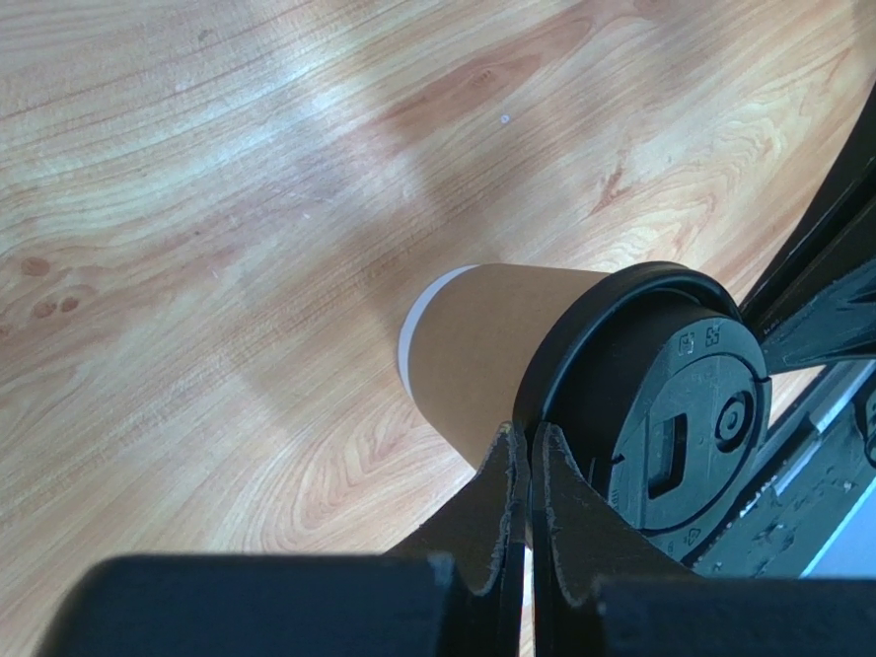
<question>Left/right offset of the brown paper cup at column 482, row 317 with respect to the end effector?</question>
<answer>Left 1.4 centimeters.</answer>
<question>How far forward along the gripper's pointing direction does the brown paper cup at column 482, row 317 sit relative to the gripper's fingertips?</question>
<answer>4.8 centimeters.</answer>
